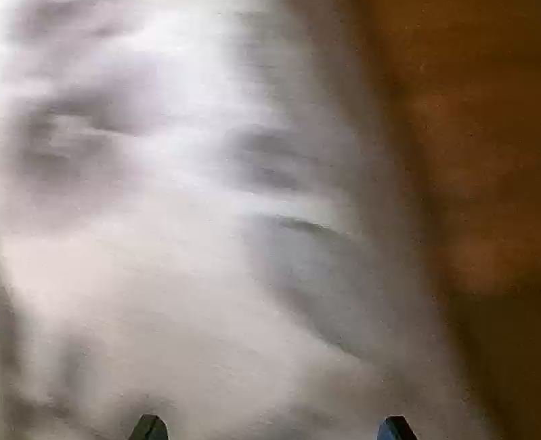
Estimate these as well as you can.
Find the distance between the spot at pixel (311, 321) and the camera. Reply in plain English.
The camera is 15.3 cm from the spot at pixel (311, 321).
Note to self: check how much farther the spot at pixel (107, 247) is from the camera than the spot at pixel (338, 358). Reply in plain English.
2.5 cm.
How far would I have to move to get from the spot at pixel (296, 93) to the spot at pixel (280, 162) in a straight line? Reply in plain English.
I'd say 3.2 cm.
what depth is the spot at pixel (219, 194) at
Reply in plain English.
Somewhere near 16.9 cm.
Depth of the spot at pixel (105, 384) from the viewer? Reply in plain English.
Estimated at 16.2 cm.
